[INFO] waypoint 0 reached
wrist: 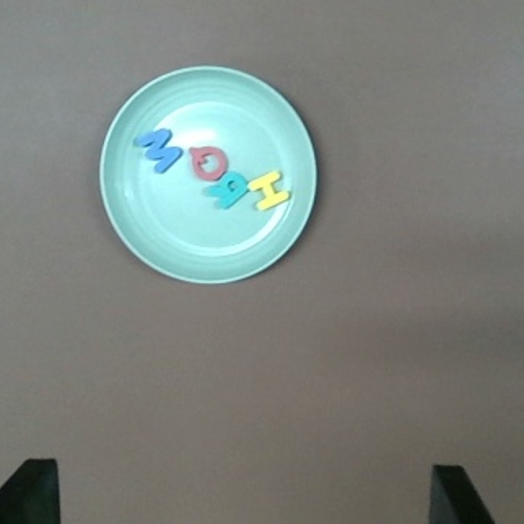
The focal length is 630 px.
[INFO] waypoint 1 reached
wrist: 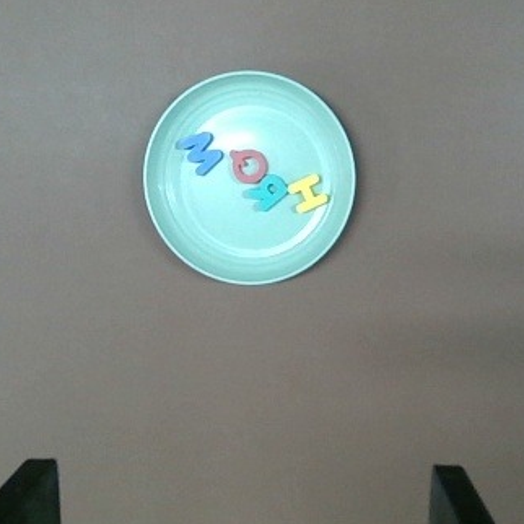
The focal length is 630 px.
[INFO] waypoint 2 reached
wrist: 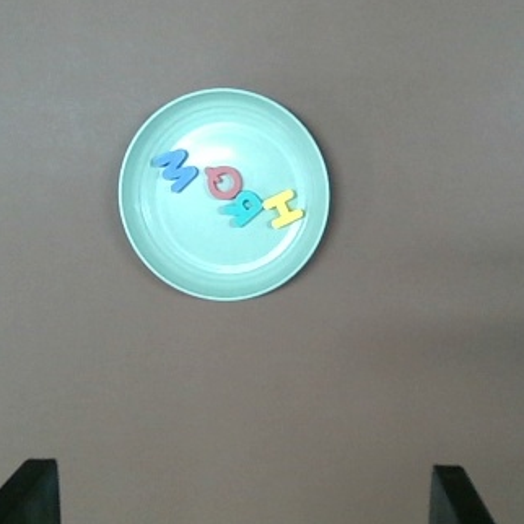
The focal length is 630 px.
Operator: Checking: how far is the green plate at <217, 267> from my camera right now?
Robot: 622 mm
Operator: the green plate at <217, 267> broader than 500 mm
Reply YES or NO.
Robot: NO
